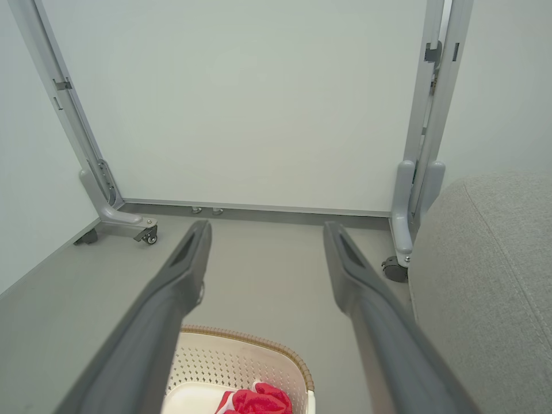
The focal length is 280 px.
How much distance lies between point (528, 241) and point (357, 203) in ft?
1.707

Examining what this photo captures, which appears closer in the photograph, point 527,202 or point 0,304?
point 527,202

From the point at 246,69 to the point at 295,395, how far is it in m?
0.687

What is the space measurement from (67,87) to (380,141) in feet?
2.993

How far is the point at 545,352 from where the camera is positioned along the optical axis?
230 mm

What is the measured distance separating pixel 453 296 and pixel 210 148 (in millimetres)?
690

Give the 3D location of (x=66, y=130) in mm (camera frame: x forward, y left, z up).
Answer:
(757, 602, 221)

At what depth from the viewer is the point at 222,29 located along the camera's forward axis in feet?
2.138

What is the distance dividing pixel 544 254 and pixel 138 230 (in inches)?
37.08

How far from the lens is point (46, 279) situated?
2.630 feet

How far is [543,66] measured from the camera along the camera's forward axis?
57.3 centimetres

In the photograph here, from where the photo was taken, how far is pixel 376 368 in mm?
66

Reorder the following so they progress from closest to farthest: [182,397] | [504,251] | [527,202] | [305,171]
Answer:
[504,251] → [527,202] → [182,397] → [305,171]

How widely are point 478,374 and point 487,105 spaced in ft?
1.926

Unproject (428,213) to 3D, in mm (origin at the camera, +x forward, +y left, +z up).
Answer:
(515, -268, -11)

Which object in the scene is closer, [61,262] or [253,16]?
[253,16]

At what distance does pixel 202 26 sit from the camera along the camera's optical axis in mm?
656

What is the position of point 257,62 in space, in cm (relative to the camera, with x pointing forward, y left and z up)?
(67.8, 4.5, 34.9)

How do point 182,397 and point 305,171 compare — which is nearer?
point 182,397

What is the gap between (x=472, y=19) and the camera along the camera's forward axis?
55.9cm

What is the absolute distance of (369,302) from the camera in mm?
77

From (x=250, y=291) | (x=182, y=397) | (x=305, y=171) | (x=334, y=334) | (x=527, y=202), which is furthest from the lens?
(x=305, y=171)

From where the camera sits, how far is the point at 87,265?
2.735 feet
